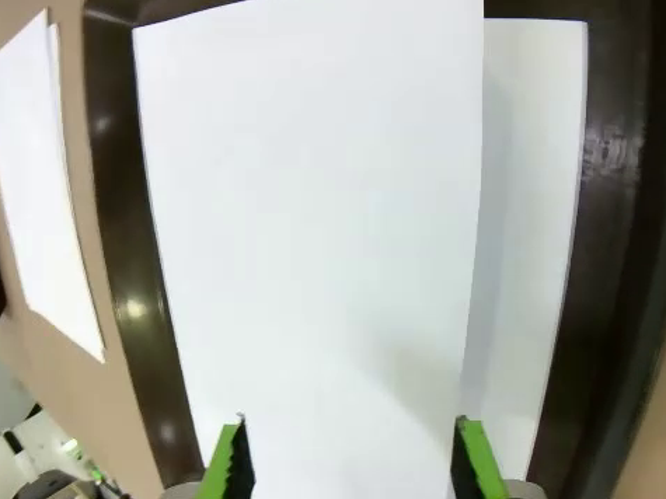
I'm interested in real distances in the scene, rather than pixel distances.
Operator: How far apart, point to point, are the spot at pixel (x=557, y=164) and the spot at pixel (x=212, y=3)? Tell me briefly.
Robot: Straight line: 16.7 cm.
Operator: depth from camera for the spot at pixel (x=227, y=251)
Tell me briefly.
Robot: Roughly 25.2 cm.
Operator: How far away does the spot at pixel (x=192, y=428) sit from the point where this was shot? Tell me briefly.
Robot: The spot at pixel (x=192, y=428) sits about 33.5 cm away.
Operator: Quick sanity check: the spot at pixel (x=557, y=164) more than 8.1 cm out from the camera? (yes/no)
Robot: Yes
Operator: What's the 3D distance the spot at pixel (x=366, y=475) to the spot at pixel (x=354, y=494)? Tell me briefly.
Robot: About 2.0 cm, straight-line.
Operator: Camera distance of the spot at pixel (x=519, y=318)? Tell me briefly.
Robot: Close to 16.4 cm.
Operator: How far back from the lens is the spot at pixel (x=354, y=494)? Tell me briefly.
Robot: Close to 24.7 cm.
